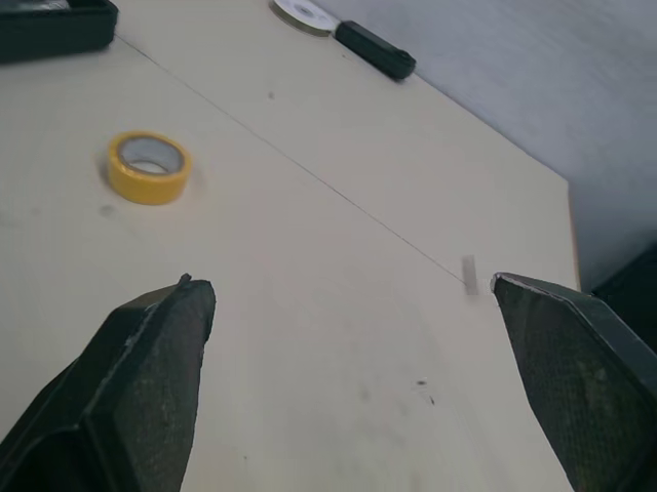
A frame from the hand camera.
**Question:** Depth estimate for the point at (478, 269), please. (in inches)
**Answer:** 13.3 in.

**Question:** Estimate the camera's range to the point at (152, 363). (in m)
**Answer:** 0.063 m.

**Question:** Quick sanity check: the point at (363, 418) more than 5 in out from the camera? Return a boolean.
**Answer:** True

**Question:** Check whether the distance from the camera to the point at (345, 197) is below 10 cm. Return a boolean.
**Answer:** False

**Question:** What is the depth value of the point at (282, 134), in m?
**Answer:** 0.345 m.

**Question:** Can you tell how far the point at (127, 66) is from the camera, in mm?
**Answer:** 314 mm.

